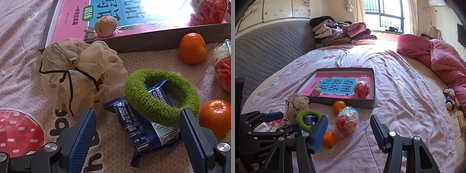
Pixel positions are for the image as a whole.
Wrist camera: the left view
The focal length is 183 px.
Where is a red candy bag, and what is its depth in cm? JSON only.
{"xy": [210, 6], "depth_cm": 24.1}
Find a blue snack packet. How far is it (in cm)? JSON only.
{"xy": [142, 128], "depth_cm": 15.5}
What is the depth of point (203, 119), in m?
0.17
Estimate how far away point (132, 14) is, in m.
0.29
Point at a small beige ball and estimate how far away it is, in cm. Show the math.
Pixel: (106, 27)
Edge pixels: (94, 28), (117, 25)
Size in pixels = sqrt((117 - 94)**2 + (28 - 25)**2) = 23 px
Physical size ~ 3.3 cm
Distance from the camera = focal length * physical size / size in pixels = 183 * 3.3 / 23 = 26.3 cm
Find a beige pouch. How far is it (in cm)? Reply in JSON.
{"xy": [80, 69], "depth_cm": 16.5}
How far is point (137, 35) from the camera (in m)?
0.22
